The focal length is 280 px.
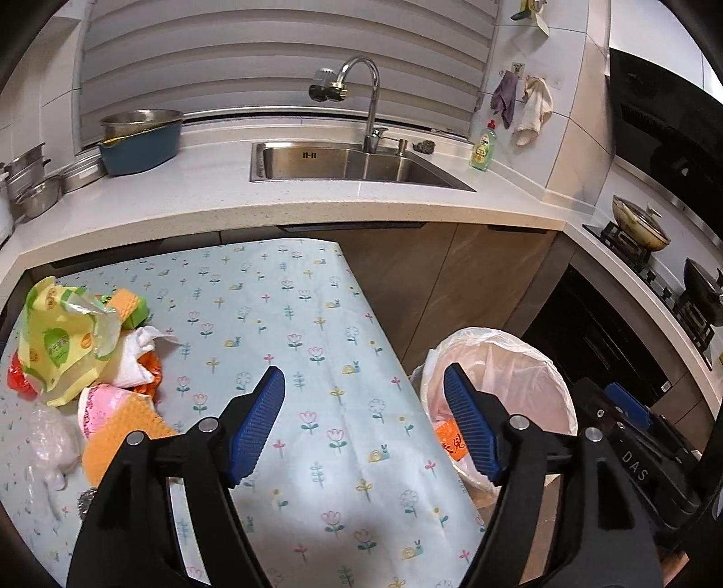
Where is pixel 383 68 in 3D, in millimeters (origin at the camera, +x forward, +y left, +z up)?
(789, -79, 844)

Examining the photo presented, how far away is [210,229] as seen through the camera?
1.324 ft

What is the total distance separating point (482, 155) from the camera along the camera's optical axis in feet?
3.066

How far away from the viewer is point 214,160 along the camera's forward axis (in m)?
0.590

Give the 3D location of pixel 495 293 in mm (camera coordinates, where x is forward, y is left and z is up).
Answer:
(888, -459, 0)

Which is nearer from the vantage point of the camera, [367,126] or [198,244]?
[198,244]

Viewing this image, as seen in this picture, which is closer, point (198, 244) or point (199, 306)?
point (199, 306)

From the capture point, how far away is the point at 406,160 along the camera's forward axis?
2.931 ft

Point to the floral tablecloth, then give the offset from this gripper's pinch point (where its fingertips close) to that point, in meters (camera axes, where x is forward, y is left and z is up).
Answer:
(289,326), offset (0.189, 0.086, -0.004)

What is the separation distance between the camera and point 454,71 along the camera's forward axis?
854 millimetres

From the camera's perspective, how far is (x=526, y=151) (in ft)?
2.765

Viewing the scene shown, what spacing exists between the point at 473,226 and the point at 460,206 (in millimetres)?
96

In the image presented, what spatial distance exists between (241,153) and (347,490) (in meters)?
0.792

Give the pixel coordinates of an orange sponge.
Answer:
[120,441]

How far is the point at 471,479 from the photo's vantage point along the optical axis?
8.72 inches

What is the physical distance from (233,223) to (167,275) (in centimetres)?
13.9

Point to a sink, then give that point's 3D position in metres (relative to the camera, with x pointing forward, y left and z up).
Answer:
(348,165), at (0.897, 0.049, 0.444)

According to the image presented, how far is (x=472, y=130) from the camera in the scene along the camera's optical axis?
1069 millimetres

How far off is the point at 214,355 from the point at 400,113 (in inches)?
43.00

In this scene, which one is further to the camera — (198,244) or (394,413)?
(198,244)

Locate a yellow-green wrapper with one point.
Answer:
(59, 339)

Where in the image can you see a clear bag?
(50,446)
